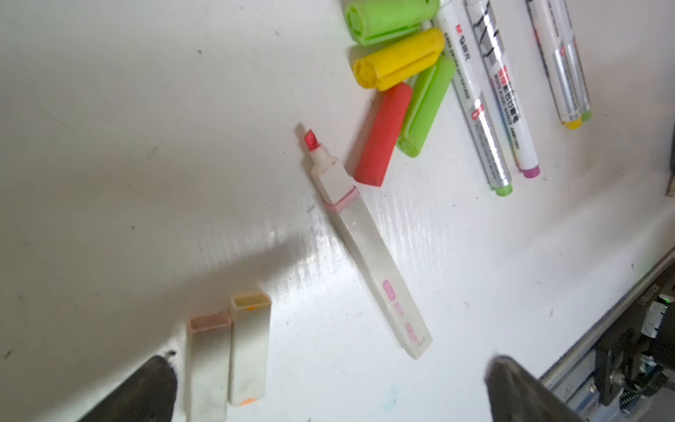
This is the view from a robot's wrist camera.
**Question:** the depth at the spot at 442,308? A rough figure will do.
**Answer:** 183 mm

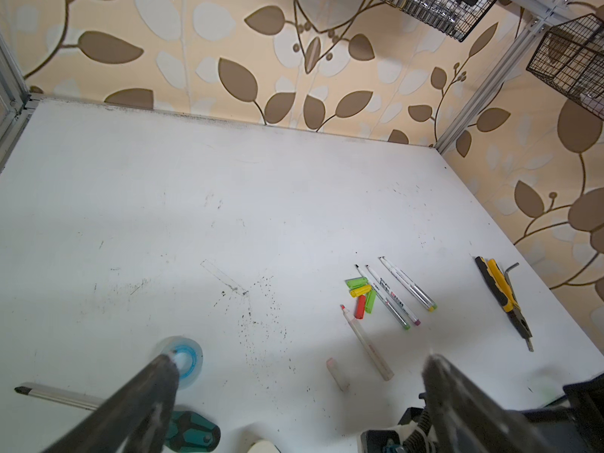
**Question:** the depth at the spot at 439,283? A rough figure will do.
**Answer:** 534 mm

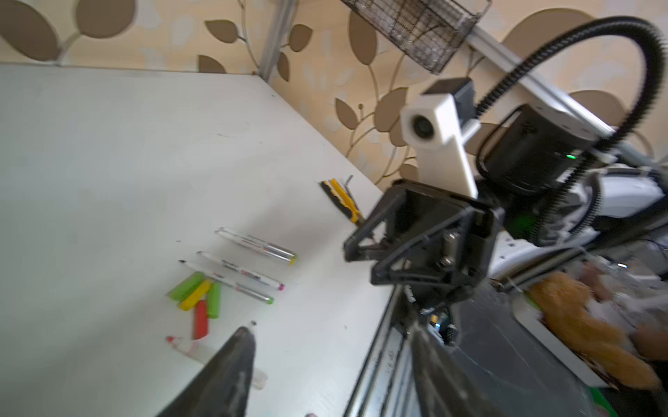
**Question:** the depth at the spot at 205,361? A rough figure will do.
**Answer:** 264 mm

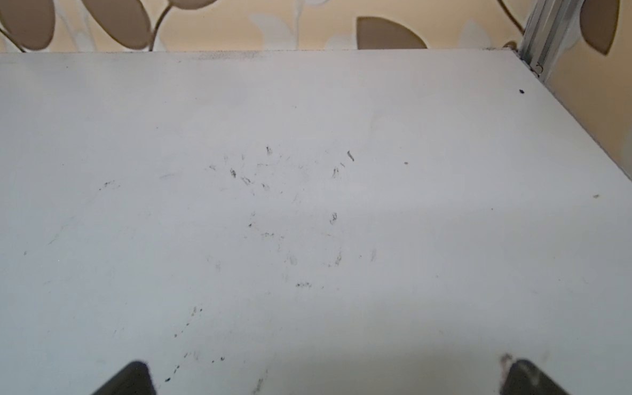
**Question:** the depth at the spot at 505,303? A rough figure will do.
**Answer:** 213 mm

